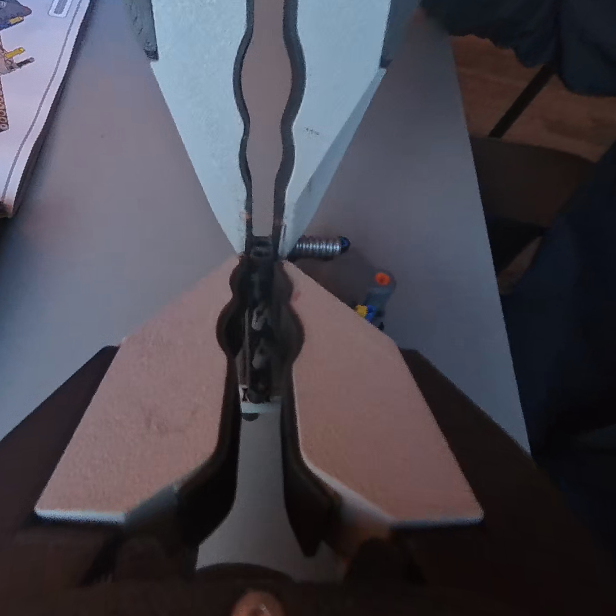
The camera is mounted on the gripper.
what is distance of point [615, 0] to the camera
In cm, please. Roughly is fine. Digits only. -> 29
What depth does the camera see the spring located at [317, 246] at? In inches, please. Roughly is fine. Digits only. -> 6
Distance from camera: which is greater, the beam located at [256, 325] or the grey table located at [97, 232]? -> grey table
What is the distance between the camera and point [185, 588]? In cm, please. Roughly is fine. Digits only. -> 5
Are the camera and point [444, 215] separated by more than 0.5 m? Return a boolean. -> False
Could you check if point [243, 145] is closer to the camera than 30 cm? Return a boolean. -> True
